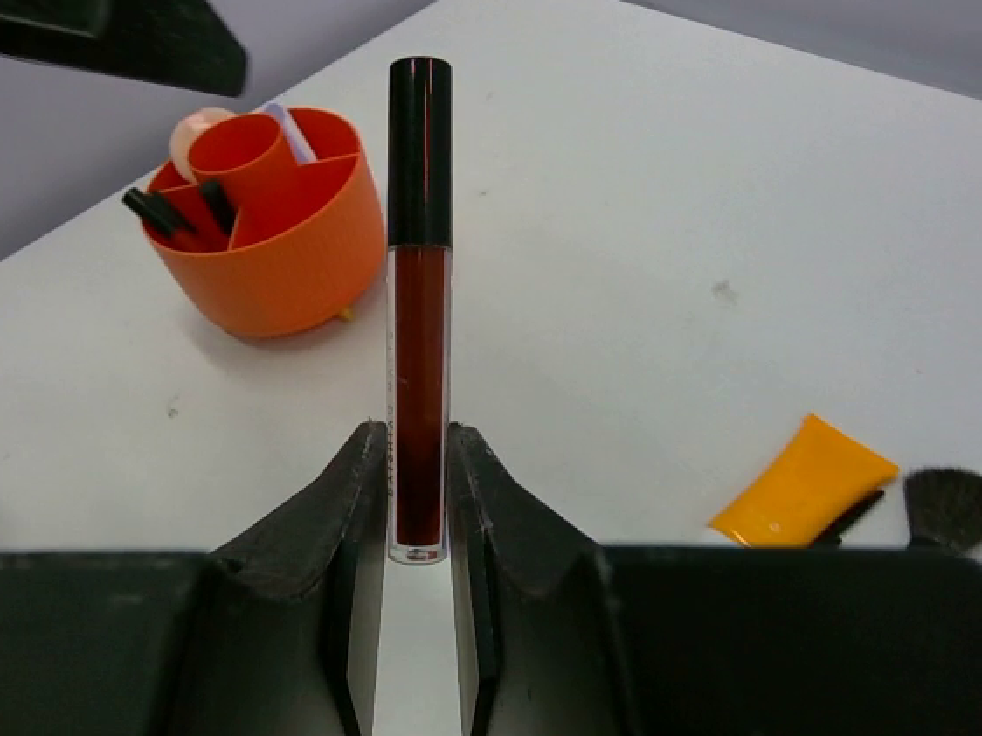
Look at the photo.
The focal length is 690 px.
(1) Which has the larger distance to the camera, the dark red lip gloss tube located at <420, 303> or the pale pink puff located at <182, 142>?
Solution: The pale pink puff.
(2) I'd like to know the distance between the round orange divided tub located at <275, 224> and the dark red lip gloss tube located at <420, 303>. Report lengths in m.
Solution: 0.305 m.
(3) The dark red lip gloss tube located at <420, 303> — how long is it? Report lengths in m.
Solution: 0.105 m.
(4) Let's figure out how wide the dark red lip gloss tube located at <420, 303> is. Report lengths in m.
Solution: 0.012 m.
